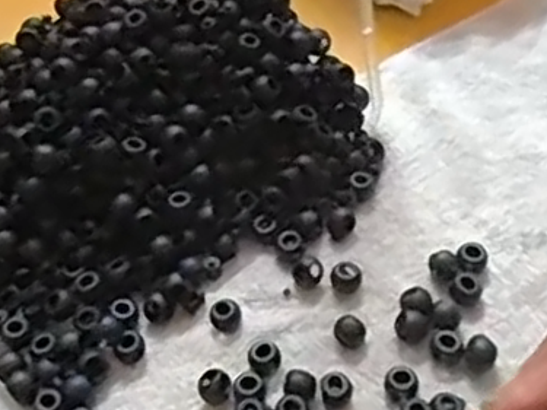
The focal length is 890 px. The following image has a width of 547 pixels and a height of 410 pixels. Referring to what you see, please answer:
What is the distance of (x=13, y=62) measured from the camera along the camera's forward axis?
494 mm

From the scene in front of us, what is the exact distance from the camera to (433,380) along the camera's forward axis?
1.407ft

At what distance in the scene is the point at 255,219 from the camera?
0.473 m

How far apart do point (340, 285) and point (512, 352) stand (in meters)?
0.087

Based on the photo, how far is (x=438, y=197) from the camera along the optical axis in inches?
19.54

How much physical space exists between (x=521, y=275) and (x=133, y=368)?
0.651 feet

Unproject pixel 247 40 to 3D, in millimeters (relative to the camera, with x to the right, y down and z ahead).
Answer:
(-14, -90, 484)

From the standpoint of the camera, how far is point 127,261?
0.456m

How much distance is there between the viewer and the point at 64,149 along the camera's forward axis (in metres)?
0.452

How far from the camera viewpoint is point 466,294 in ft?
1.468

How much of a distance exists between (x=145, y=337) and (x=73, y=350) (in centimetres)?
3.7

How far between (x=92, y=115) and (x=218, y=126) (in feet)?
0.219

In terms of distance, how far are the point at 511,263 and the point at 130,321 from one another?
19.4 centimetres

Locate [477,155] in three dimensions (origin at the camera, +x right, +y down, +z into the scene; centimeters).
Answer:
(11.5, -2.8, 51.2)

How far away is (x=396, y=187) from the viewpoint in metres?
0.499

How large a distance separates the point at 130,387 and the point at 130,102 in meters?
0.144

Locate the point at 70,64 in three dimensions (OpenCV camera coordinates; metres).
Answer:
(-0.109, -0.075, 0.470)

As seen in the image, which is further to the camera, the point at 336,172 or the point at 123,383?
the point at 336,172

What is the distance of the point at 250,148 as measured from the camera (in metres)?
0.478

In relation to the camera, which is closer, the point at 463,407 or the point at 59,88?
the point at 463,407
